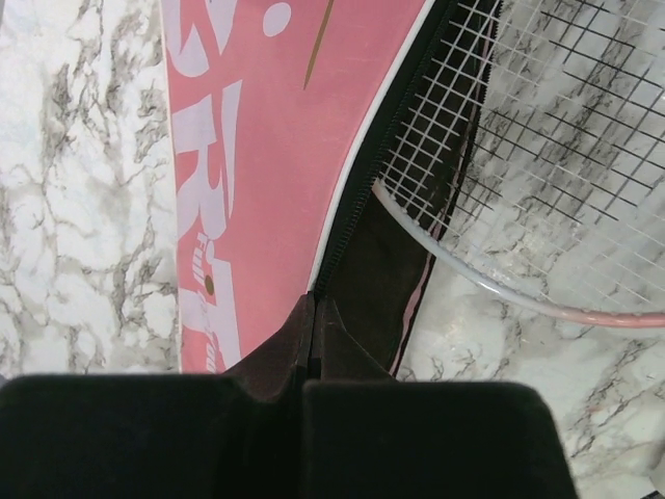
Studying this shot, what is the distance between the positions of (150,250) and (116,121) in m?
0.123

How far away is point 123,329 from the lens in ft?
1.479

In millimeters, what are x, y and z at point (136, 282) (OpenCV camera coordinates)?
(-207, 29, 422)

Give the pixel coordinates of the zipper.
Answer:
[337,247]

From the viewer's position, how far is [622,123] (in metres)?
0.261

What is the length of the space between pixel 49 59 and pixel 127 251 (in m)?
0.183

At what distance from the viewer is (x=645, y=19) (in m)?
0.241

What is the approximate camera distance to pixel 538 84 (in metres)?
0.266

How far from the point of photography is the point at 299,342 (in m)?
0.098

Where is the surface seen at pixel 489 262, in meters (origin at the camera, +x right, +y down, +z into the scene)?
(0.120, 0.006, 0.316)

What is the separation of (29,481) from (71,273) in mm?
495

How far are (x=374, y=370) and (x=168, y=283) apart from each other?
14.69 inches

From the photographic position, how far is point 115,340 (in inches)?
18.14

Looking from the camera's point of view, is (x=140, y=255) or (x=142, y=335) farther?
(x=142, y=335)

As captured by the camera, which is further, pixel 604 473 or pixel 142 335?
pixel 142 335

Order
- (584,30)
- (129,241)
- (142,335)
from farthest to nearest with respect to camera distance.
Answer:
(142,335) > (129,241) > (584,30)

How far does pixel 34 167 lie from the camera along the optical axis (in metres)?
0.407

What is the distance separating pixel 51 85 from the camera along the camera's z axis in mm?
368
